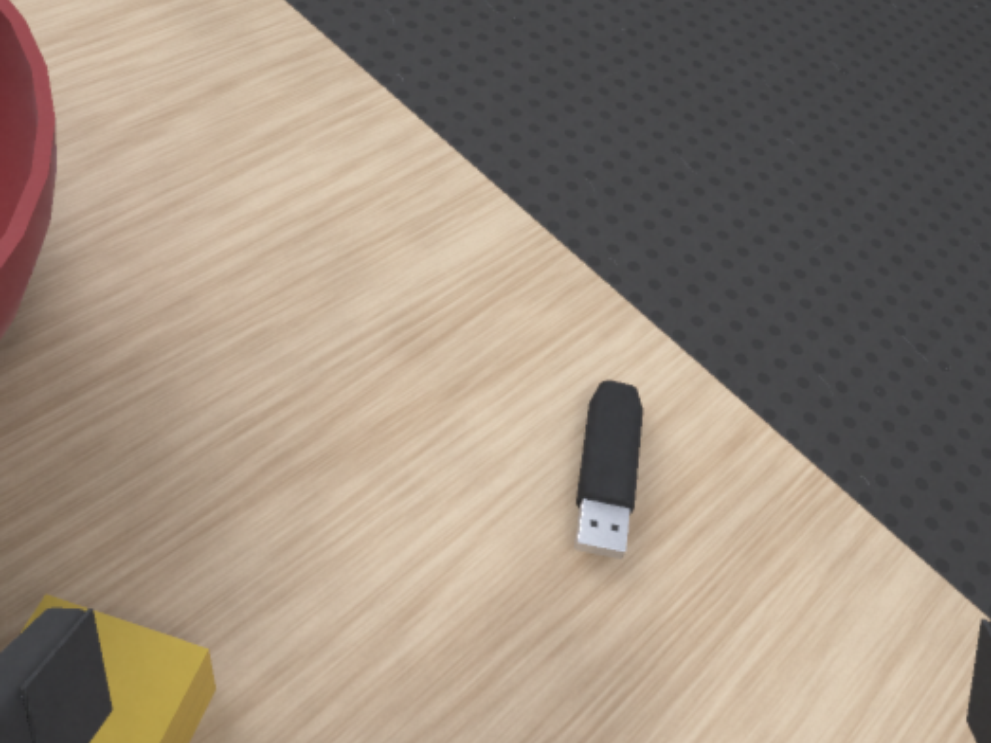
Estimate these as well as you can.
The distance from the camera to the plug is 25.3 centimeters.
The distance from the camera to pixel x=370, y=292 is 28.1 centimeters.
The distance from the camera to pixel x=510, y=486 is 25.5 centimeters.
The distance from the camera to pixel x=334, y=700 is 21.5 centimeters.
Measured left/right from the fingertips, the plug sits 0.7 centimeters to the right.
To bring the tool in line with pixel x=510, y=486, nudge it left.
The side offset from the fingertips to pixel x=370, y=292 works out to 5.9 centimeters to the left.
